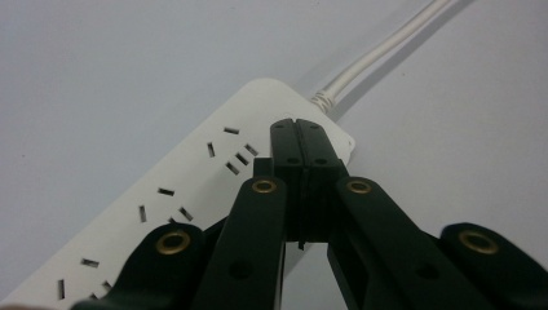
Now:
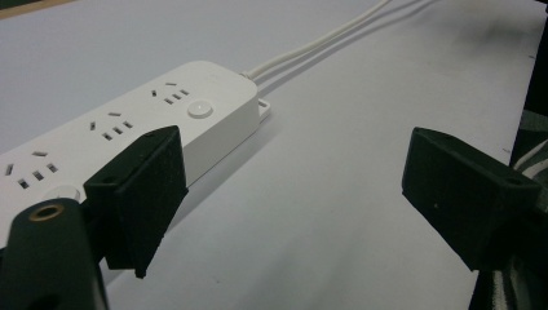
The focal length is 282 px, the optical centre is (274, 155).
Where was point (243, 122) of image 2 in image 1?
hidden
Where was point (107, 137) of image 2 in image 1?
hidden
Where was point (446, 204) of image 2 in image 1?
on the gripper
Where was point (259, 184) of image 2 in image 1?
hidden
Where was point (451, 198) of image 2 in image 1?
on the gripper
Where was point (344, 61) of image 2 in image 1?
[452, 50]
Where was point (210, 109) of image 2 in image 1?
hidden
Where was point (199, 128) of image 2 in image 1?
hidden
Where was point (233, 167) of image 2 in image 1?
hidden
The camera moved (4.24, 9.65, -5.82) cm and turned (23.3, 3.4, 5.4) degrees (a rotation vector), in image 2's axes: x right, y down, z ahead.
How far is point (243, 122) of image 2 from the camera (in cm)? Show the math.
Match in image 1: hidden, so can't triangulate
Depth by eye ≈ 18.9 cm
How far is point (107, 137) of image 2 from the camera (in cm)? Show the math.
Match in image 1: hidden, so can't triangulate
Depth by eye ≈ 15.8 cm
